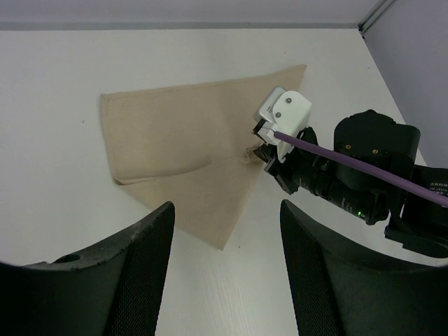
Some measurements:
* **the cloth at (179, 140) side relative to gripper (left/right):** left
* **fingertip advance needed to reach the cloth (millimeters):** 297
